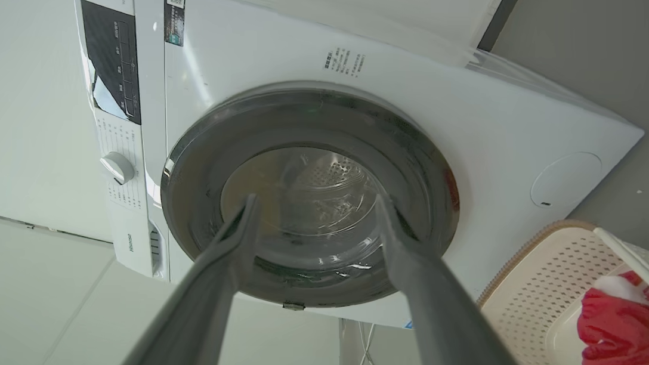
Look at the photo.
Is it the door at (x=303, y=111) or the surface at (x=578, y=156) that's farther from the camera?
the surface at (x=578, y=156)
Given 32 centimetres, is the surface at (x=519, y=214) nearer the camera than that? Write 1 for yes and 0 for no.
0
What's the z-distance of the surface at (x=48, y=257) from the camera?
about 131.5 centimetres
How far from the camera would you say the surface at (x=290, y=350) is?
about 133.5 centimetres
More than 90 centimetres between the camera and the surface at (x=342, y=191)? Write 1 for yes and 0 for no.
0
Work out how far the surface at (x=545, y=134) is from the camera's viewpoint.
about 44.2 centimetres
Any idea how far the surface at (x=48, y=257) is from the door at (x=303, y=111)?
about 166.7 centimetres
